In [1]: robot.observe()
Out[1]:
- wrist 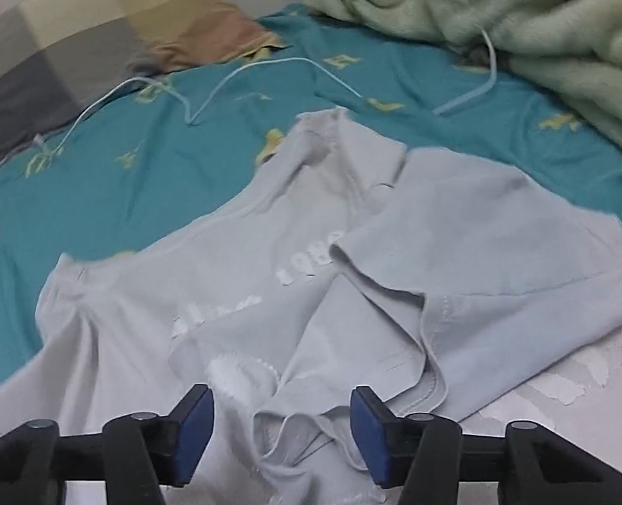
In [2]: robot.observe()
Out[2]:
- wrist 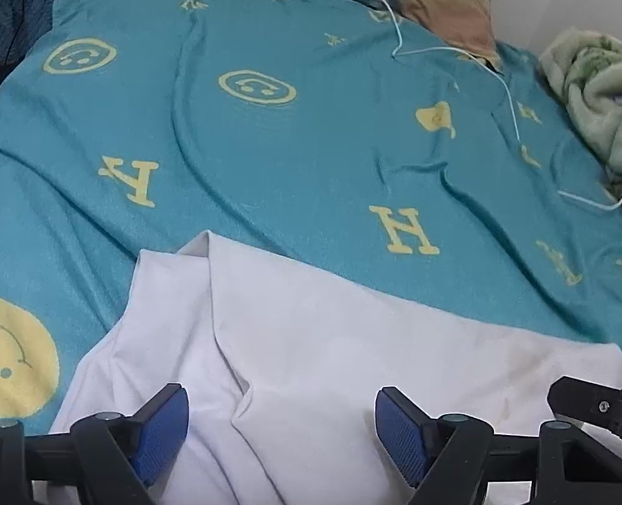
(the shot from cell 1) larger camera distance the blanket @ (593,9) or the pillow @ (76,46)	the pillow
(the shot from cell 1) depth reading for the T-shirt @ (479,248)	0.237 m
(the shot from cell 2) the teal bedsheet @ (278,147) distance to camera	0.365 m
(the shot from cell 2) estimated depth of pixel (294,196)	0.326 m
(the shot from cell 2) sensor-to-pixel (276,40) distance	0.539 m
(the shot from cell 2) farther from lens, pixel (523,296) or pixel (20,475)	pixel (523,296)
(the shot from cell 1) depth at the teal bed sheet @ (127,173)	0.477 m
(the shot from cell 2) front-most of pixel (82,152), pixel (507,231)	pixel (82,152)
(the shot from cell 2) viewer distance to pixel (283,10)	0.643 m
